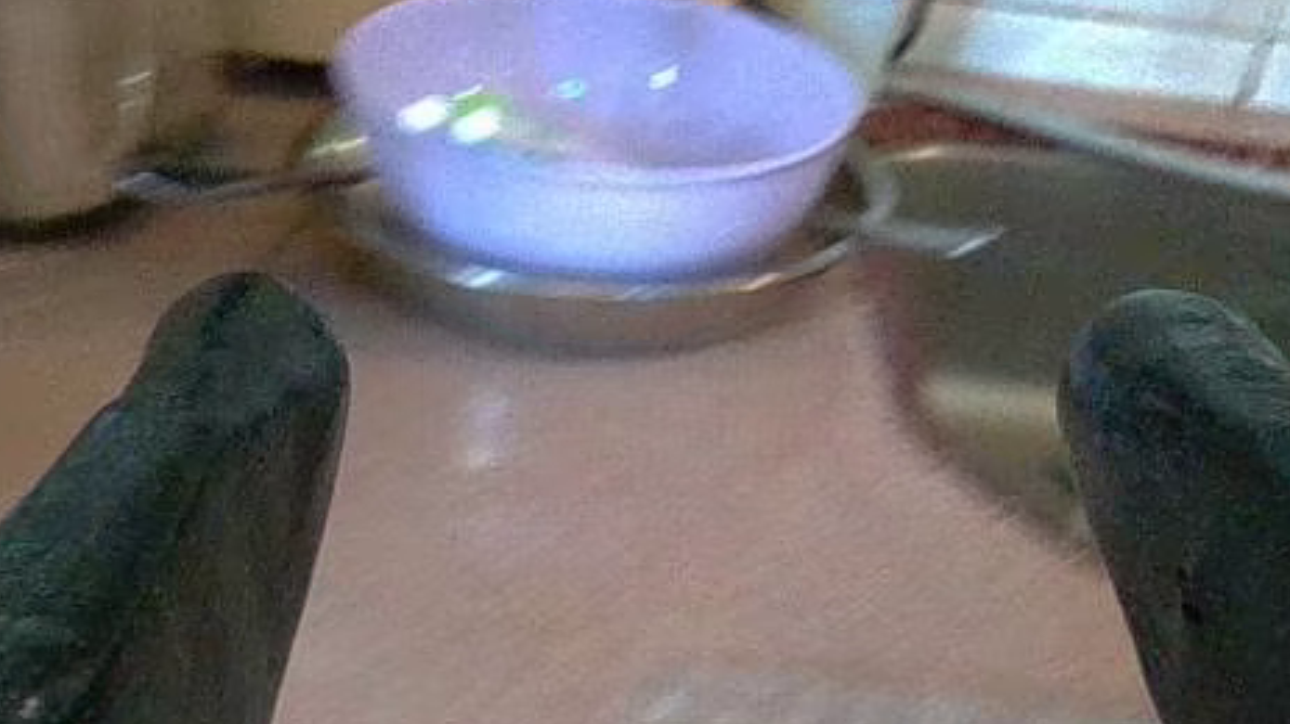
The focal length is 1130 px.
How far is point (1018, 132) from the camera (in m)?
0.517
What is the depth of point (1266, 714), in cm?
7.1
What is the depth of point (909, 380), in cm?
30.9
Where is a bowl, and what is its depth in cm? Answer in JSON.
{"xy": [594, 123], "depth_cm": 34.7}
